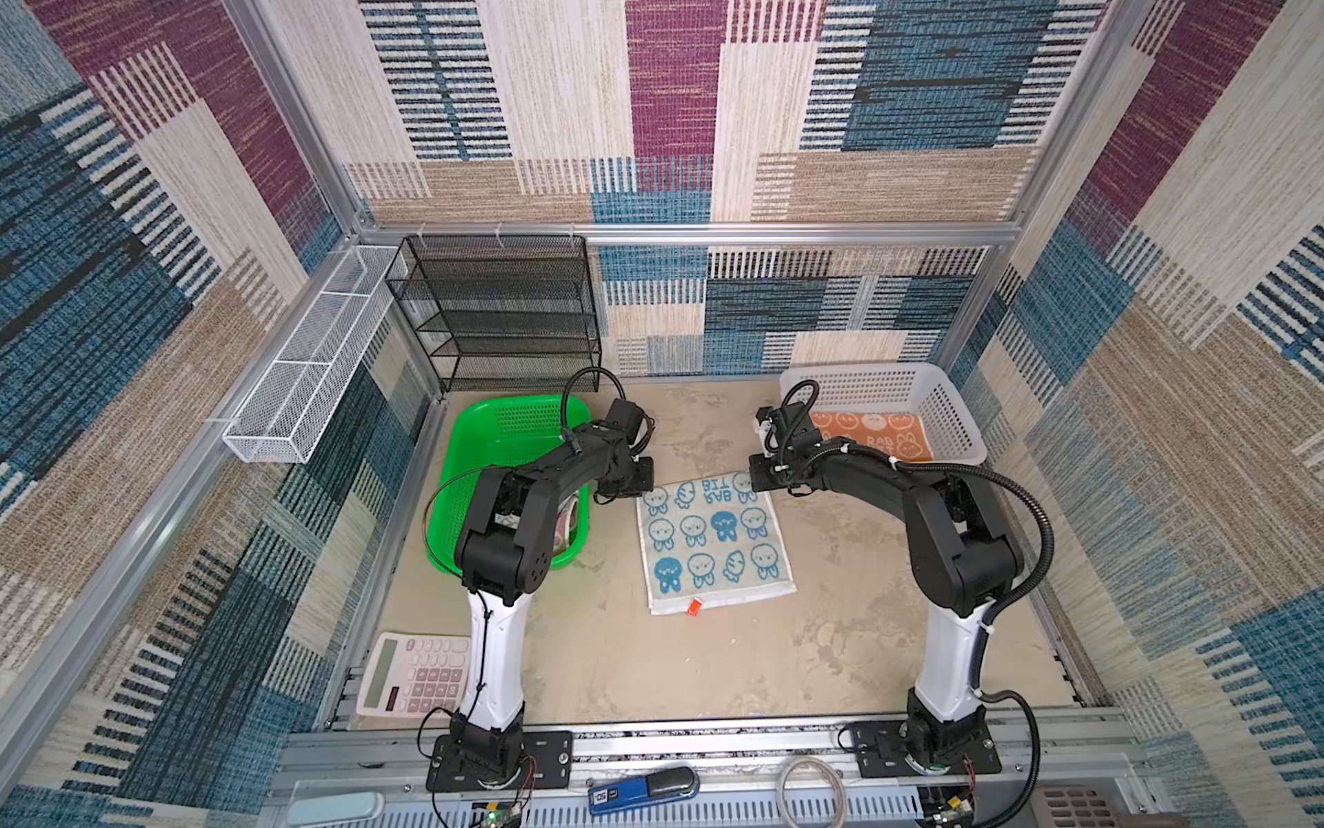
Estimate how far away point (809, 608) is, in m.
0.884
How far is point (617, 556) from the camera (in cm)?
94.9
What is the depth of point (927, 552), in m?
0.544
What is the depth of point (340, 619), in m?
0.897
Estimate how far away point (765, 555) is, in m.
0.938
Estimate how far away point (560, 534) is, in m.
0.898
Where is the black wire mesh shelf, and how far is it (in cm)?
(497, 312), 111.6 cm
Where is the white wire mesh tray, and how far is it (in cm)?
(287, 412), 71.9 cm
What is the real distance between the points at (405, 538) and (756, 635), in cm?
66.8
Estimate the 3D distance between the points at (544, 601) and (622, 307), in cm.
61.0
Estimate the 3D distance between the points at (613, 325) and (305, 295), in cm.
55.7
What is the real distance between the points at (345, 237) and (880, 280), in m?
1.021
